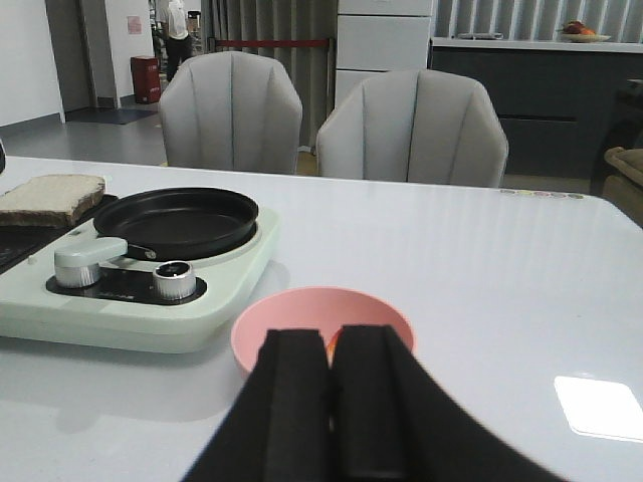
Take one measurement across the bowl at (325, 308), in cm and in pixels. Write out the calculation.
Actual span: about 13.4 cm
Edges: (231, 336), (400, 312)
Span in pixels = sqrt((400 - 231)^2 + (336 - 312)^2) = 171 px
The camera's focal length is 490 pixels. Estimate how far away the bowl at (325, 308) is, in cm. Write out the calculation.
Depth = focal length * actual span / span in pixels = 490 * 13.4 / 171 = 38.4 cm
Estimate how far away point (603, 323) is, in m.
0.49
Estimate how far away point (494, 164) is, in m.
1.18
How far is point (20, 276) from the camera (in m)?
0.42
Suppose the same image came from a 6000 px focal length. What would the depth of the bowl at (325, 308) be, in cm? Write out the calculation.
Depth = focal length * actual span / span in pixels = 6000 * 13.4 / 171 = 470.2 cm
